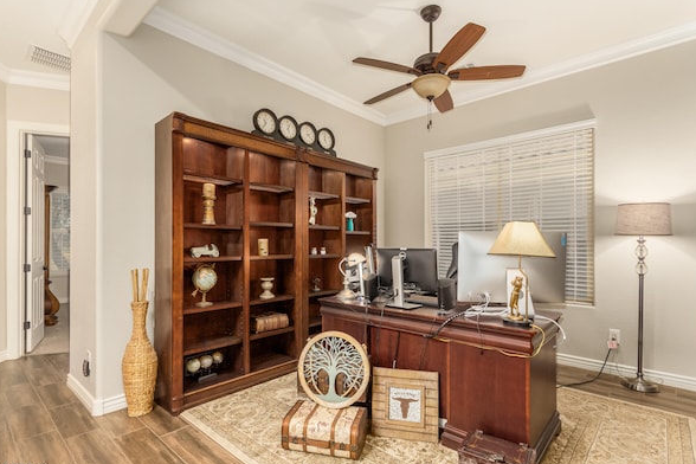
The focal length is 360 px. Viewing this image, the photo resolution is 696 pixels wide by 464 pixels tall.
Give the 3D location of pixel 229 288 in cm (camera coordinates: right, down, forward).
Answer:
(-104, 49, 317)

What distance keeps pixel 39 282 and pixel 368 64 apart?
4527mm

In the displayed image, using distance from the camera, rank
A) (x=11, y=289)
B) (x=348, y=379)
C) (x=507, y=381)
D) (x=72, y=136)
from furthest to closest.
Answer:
1. (x=11, y=289)
2. (x=72, y=136)
3. (x=348, y=379)
4. (x=507, y=381)

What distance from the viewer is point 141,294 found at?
8.65 ft

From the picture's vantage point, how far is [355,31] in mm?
3143

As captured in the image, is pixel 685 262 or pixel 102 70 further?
pixel 685 262

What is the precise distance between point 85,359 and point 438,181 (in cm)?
399

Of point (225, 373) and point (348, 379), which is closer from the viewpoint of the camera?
point (348, 379)

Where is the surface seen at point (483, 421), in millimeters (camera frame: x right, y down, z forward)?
(756, 1062, 2023)

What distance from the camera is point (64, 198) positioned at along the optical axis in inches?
276

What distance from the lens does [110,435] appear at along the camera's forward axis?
2238 mm

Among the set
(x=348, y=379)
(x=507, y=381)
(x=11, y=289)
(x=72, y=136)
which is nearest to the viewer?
(x=507, y=381)

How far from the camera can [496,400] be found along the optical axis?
1.98 m

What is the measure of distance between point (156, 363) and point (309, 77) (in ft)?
10.2

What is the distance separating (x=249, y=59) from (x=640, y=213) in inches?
143

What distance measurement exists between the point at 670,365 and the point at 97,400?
4532 millimetres

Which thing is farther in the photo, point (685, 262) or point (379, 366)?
point (685, 262)

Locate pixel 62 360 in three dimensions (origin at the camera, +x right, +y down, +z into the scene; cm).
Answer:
(-287, 129, 360)

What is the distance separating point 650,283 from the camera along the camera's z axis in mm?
3212

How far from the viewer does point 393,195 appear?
5.07 metres

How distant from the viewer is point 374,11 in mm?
2875

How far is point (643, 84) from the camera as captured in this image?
10.8 ft

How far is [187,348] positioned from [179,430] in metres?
0.56
